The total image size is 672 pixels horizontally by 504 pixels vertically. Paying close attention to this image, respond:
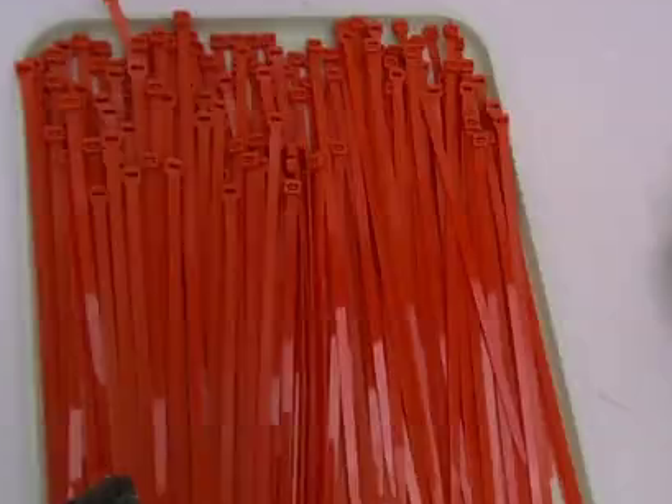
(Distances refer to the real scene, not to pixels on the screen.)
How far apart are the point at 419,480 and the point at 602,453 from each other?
108mm

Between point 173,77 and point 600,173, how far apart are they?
0.260m

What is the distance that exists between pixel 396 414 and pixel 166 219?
0.500ft

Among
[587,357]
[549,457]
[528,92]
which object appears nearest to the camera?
[549,457]

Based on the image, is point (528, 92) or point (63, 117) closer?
point (63, 117)

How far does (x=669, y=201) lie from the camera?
0.393 metres

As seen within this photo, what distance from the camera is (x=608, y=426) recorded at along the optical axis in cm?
34.4

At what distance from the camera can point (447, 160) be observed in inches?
14.47

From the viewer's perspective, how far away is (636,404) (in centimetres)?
35.0

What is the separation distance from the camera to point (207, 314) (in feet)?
1.077

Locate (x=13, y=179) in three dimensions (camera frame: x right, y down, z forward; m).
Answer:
(-0.161, -0.036, 0.342)

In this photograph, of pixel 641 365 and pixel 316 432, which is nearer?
pixel 316 432

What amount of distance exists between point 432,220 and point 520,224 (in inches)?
2.13

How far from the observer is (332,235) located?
342 mm

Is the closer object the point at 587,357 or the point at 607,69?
the point at 587,357

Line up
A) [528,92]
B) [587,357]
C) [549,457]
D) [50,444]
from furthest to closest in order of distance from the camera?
1. [528,92]
2. [587,357]
3. [549,457]
4. [50,444]

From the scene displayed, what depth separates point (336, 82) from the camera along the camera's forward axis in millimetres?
373

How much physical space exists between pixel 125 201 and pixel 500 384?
21.4 cm

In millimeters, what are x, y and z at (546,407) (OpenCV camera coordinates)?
(115, 85, 338)

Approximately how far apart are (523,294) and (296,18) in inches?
8.21

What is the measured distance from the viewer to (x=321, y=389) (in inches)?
12.69

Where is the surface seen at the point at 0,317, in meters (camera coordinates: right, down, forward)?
(-0.158, 0.032, 0.321)

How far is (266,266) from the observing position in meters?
0.334
